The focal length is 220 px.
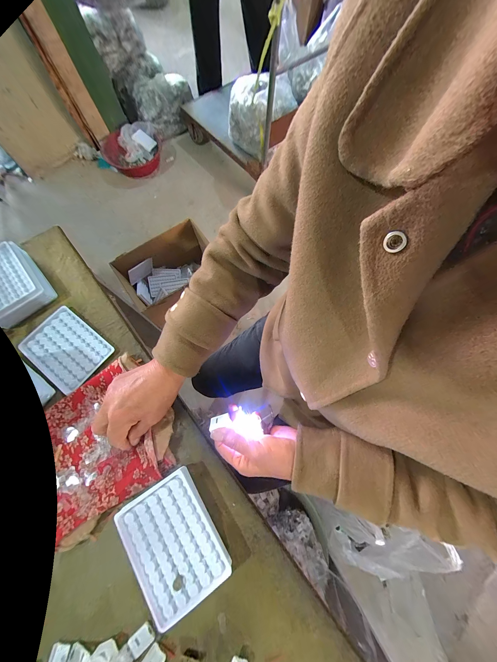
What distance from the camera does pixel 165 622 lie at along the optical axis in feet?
0.785

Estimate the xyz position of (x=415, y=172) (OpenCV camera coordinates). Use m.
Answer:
(0.078, -0.074, 0.102)

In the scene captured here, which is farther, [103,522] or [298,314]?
[103,522]

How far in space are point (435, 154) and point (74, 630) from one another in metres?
0.538

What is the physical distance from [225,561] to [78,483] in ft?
0.694

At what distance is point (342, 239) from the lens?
0.567 feet

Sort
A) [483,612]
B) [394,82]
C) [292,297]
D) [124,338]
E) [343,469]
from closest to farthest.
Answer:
1. [394,82]
2. [292,297]
3. [343,469]
4. [124,338]
5. [483,612]

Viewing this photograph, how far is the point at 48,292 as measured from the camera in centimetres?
36.7

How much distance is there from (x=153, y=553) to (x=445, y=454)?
1.081 ft

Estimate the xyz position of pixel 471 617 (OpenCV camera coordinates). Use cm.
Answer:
(75.6, 97.1, 73.9)

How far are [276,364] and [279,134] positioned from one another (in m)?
1.170

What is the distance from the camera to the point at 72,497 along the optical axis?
11.06 inches

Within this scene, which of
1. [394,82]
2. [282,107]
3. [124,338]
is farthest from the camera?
[282,107]

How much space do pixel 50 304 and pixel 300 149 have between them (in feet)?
1.458

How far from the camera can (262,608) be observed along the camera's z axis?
26.6 centimetres

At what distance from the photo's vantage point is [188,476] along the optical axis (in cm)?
29.5

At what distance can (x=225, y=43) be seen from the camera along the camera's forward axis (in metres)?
1.312

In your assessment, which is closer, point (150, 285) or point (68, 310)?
point (68, 310)

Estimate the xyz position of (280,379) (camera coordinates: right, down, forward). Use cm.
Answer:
(6.2, 9.3, 42.1)

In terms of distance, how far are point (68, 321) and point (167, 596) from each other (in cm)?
39.7

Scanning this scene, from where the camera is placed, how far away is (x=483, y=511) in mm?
202

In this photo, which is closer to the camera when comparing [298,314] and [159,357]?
[298,314]

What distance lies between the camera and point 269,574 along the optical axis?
10.85 inches
